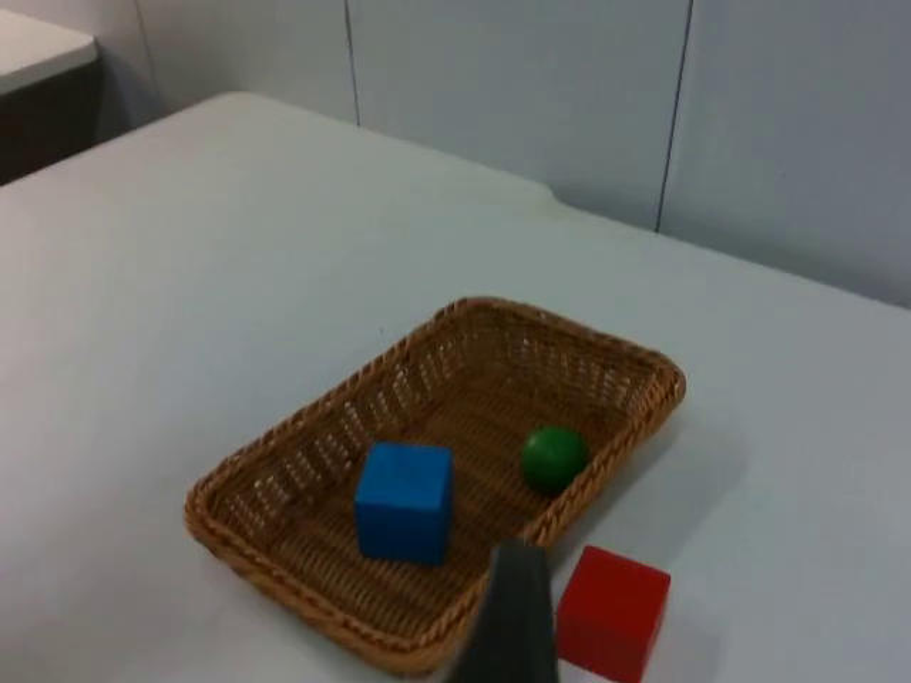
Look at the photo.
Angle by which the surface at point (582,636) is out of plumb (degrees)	4
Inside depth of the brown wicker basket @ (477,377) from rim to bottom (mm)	51
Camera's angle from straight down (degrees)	53
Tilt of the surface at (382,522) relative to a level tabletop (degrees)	88
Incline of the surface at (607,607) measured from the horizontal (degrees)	1
